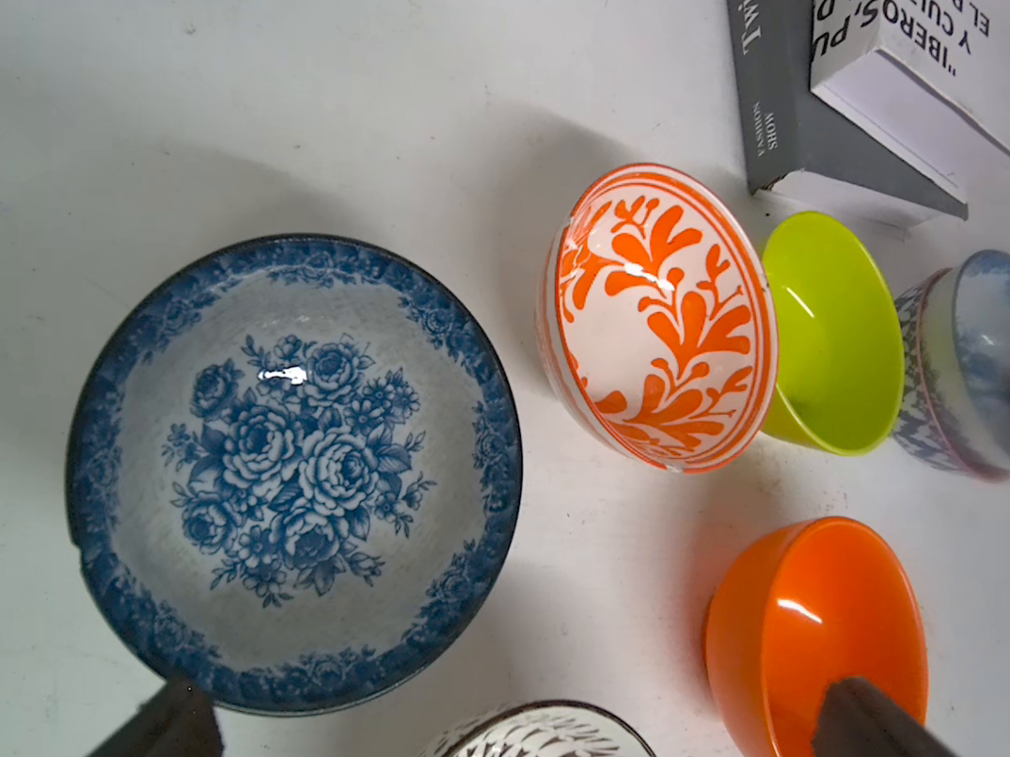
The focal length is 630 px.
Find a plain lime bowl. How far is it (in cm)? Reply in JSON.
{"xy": [837, 397], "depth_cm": 34.1}
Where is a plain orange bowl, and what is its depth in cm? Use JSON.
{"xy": [812, 608], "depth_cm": 30.7}
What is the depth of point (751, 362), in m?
0.274
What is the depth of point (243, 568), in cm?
19.3
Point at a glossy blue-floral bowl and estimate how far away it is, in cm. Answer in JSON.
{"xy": [291, 475], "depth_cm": 21.1}
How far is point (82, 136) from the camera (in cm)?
20.5
